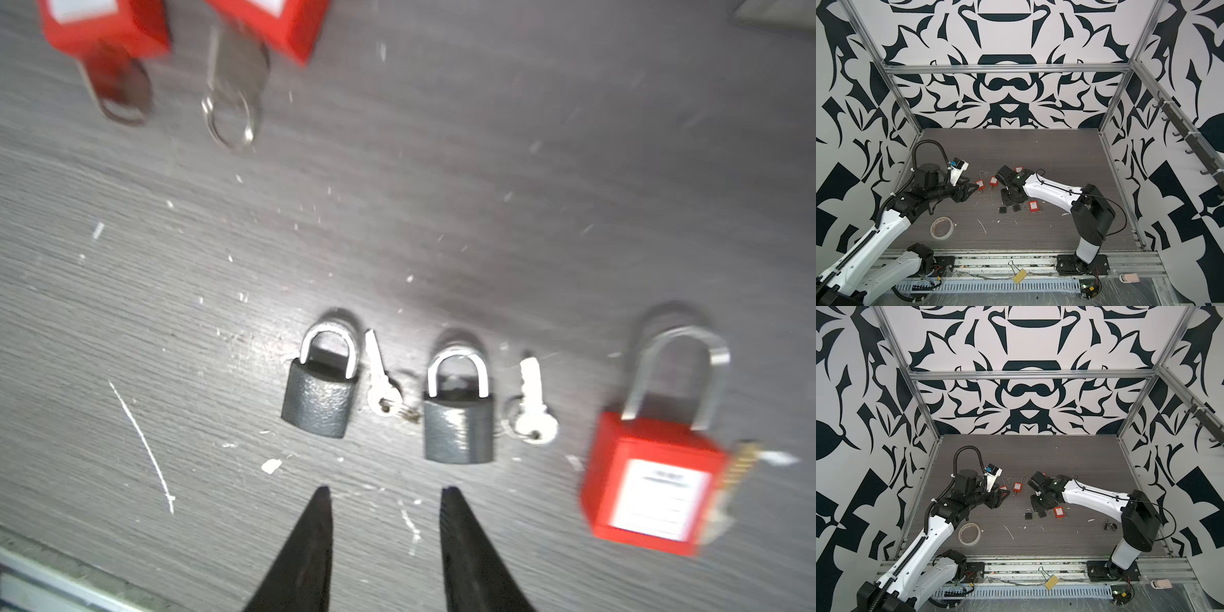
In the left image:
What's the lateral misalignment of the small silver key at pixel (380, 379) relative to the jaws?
About 0.003 m to the left, I think.
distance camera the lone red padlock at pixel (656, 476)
Maybe 0.135 m.
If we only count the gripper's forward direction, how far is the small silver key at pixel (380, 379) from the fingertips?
0.070 m from the fingertips.
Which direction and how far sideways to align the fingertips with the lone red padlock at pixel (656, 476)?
Estimate: 0.105 m to the right.
